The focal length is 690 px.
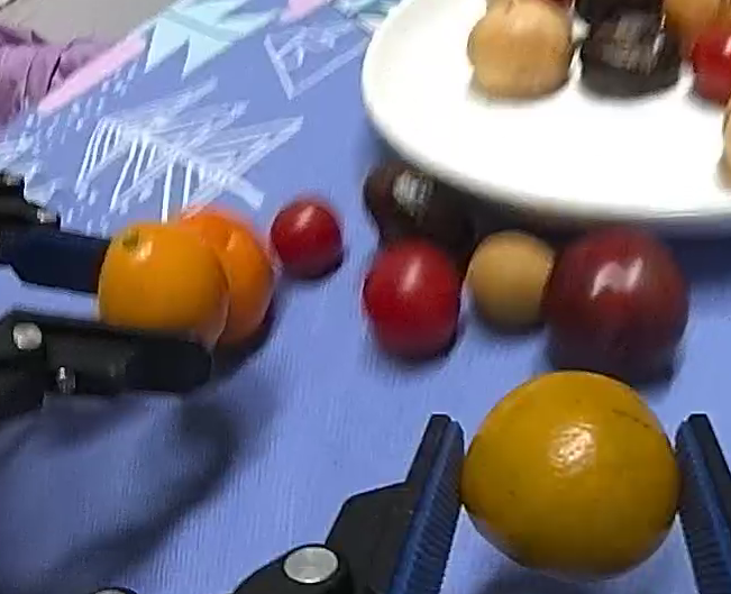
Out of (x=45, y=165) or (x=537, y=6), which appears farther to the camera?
(x=45, y=165)

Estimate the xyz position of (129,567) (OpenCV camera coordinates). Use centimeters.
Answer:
(-7.6, 8.0, 19.1)

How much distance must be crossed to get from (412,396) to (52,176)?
0.301 metres

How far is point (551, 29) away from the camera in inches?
10.32

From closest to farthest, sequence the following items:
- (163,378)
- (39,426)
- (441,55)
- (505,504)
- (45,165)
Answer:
(505,504), (163,378), (39,426), (441,55), (45,165)

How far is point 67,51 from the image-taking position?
857 mm

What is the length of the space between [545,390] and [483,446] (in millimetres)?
14

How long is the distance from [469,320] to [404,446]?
0.158 feet

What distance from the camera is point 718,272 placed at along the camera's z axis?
19.7cm

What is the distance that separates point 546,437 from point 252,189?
0.763 feet

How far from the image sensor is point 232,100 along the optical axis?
383 mm

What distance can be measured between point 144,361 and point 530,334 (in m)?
0.113

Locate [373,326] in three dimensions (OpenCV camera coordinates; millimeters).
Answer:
(2, 9, 209)

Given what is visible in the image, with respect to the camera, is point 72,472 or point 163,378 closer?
point 163,378

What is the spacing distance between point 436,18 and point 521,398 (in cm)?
26.5

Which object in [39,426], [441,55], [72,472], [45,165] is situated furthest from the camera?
[45,165]

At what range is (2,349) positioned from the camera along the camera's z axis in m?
0.137

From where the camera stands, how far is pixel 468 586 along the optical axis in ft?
0.518

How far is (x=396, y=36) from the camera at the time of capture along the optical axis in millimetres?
306

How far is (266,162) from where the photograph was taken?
0.321m

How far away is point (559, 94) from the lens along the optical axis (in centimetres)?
27.9

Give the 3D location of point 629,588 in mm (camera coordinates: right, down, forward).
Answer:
(58, 70, 143)

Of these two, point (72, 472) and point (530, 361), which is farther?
point (72, 472)
